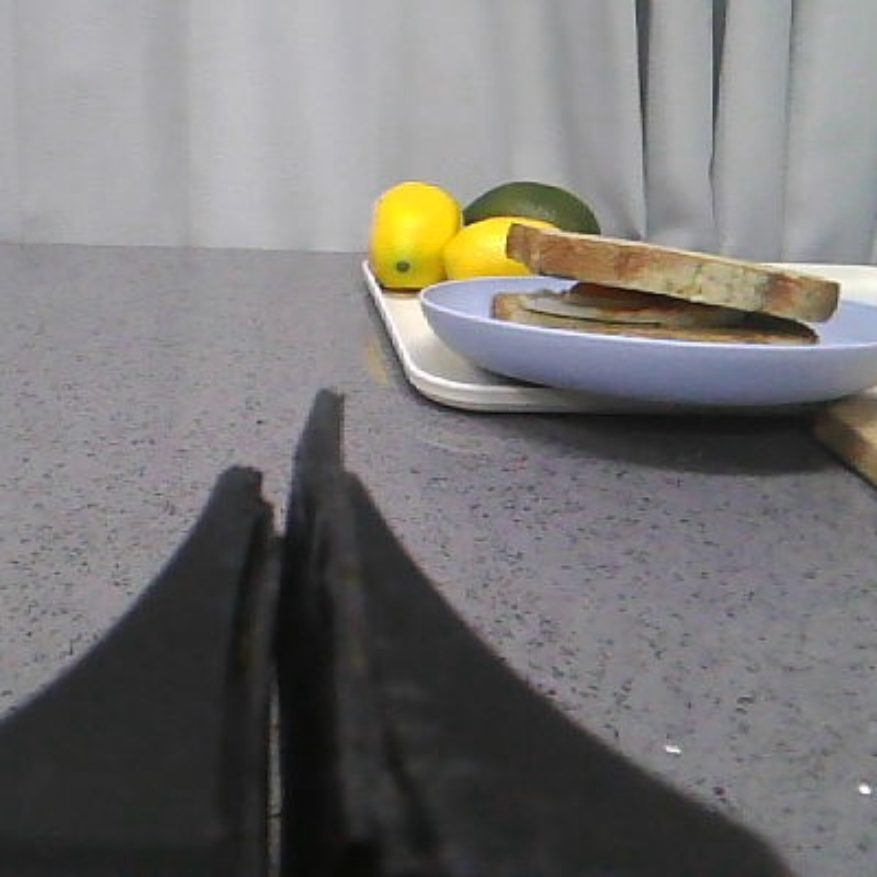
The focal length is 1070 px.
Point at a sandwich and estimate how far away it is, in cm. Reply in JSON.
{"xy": [632, 286], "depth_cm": 46.7}
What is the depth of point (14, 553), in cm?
35.3
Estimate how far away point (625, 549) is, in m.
0.372
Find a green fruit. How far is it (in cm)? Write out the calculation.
Location: (557, 207)
Edge pixels: (475, 201), (593, 210)
Size in the image = sqrt((593 - 475)**2 + (210 - 201)**2) = 118 px
True size ~ 7.3 cm
Distance from the camera = focal length * true size / size in the image = 1070 * 7.3 / 118 = 66.2 cm
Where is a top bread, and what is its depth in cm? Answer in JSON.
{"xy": [689, 275], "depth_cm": 46.4}
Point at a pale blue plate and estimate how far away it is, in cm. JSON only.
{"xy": [851, 351], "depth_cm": 41.0}
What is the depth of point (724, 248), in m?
0.824
